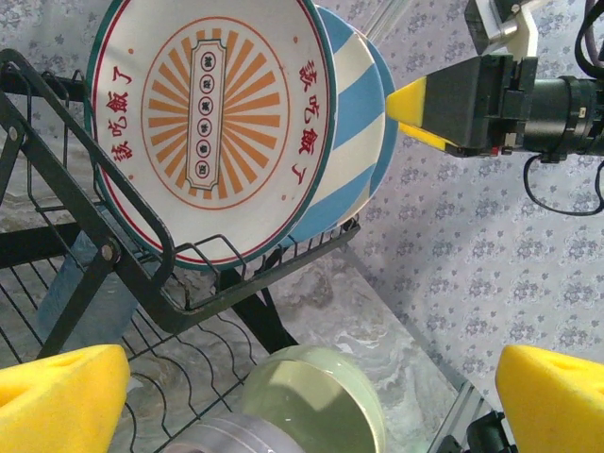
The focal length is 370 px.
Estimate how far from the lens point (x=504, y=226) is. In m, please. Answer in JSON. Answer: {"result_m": 0.768}
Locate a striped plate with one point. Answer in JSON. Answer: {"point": [353, 122]}
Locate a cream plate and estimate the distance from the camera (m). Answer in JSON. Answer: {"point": [211, 122], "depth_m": 0.246}
